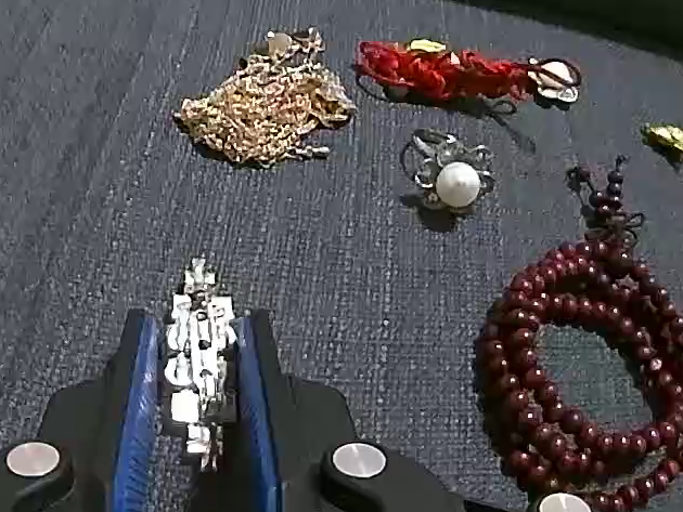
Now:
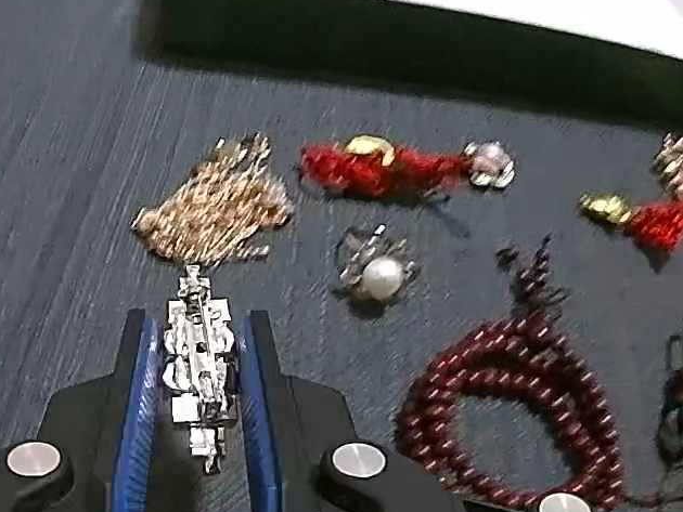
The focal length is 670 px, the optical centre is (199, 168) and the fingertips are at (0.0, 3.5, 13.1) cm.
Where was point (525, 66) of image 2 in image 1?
out of view
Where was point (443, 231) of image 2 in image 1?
[510, 144]
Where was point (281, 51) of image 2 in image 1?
out of view
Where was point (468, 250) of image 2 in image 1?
[535, 167]
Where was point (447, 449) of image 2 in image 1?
[536, 379]
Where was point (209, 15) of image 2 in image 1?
out of view
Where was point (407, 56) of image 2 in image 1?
out of view
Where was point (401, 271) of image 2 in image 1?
[478, 178]
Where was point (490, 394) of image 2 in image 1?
[571, 321]
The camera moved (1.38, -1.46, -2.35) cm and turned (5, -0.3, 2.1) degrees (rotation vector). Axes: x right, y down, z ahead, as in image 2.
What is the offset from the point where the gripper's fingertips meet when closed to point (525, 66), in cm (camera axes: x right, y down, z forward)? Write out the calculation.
Match in image 1: out of view, so can't triangulate
Estimated depth: about 24.8 cm
Right of the camera: about 13.3 cm
Down from the camera: about -4.2 cm
Offset = (right, down, depth) - fingertips = (13.3, -4.2, 24.8) - (0.0, 3.5, 13.1) = (13.3, -7.7, 11.7) cm
Would the fingertips close on that exact spot? no
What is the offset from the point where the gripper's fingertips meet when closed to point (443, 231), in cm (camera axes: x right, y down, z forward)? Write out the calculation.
Match in image 1: (510, 144)
Lens distortion: too large to triangulate
Estimated depth: about 20.2 cm
Right of the camera: about 7.8 cm
Down from the camera: about 2.0 cm
Offset = (right, down, depth) - fingertips = (7.8, 2.0, 20.2) - (0.0, 3.5, 13.1) = (7.8, -1.5, 7.1) cm
Would the fingertips close on that exact spot? no
